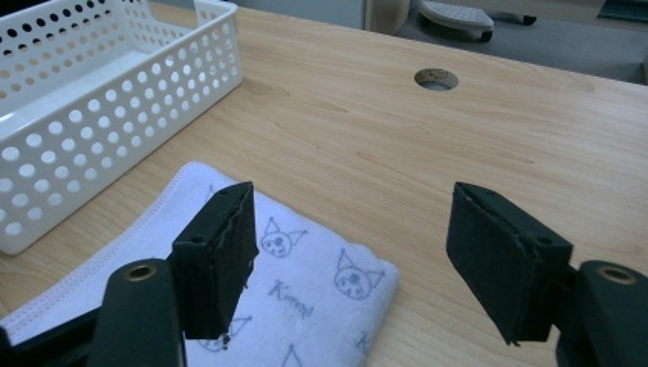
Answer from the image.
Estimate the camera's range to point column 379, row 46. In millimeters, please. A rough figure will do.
440

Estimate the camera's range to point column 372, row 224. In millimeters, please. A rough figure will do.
247

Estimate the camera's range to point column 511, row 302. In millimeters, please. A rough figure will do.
70

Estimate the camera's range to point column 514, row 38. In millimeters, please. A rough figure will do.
1656

